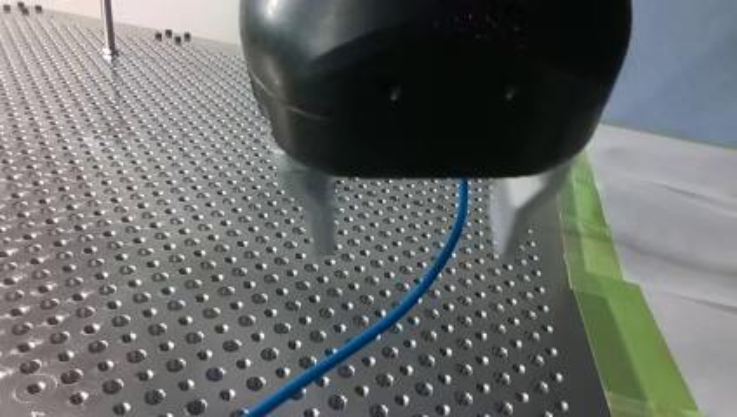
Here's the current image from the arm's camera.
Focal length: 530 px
Distance of the green tape strip @ (x=610, y=287) from the lens? Measure in millimeters. A rough figure will do. Tell me briefly.
=> Around 370 mm.
How far does the surface at (x=478, y=245) lie from the point of view of this shot? Measure in millimeters. A rough figure will do. Tell me briefly.
=> Roughly 393 mm.
what is distance of the surface at (x=699, y=291) to the camera
Measure in millimeters. A rough figure will do. Tell me briefly.
=> About 387 mm.
camera-to-surface at (x=717, y=19) minus camera-to-surface at (x=219, y=89)? Measure in millimeters. A rough figure will do. Tell me briefly.
=> Just about 368 mm.
Find the real distance, not the image one, between the surface at (x=617, y=336) and the green tape strip @ (x=610, y=287). Measure in millimeters. A rough figure will do. Tell me briefly.
=> It's about 55 mm.
For this image, determine the depth of the surface at (x=617, y=336). Measure in millimeters. A rough figure will do. Tell me briefly.
=> I'd estimate 323 mm.
